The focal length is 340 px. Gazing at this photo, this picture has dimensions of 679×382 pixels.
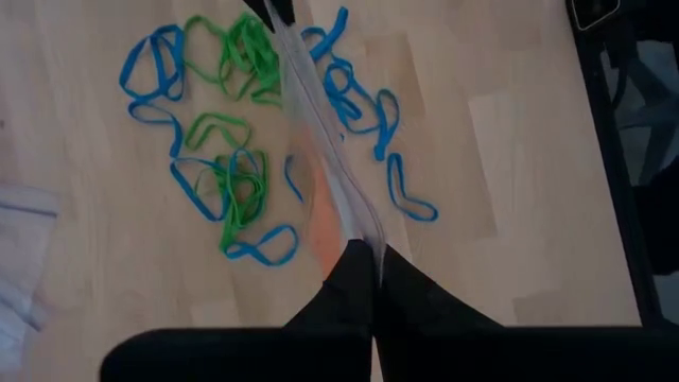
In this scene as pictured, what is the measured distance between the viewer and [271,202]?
1.067ft

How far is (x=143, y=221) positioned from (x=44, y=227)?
9.3cm

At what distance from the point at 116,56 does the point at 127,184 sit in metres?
0.122

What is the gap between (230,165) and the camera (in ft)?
1.034

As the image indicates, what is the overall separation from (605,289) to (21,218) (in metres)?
0.563

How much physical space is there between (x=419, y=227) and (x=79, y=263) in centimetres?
32.4

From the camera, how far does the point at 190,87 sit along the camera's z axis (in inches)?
12.79

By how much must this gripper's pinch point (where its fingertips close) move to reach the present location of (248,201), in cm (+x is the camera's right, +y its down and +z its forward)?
(-9.7, -1.3, 21.0)

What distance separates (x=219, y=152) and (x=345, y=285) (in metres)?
0.284

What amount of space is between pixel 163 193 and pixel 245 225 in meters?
0.084

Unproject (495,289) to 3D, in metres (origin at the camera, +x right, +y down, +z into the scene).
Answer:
(0.149, 0.092, 0.329)

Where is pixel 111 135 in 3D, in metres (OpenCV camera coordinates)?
(-0.218, -0.056, 0.323)

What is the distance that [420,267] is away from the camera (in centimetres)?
32.8

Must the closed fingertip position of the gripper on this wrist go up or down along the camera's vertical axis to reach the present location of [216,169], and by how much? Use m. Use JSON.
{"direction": "up", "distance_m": 0.042}

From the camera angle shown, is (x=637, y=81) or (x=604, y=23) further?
(x=637, y=81)

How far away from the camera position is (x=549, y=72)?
33.4cm

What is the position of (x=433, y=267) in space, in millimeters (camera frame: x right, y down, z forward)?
(88, 71, 328)

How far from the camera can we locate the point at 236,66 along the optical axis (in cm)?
32.6

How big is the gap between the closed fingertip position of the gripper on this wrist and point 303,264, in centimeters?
22.6

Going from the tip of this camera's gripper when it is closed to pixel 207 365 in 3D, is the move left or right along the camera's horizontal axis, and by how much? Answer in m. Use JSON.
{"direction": "left", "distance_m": 0.024}

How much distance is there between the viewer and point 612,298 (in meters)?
0.332

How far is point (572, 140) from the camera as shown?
33.4 centimetres

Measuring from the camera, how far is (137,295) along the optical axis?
32.1 centimetres

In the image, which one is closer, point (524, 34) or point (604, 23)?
point (604, 23)
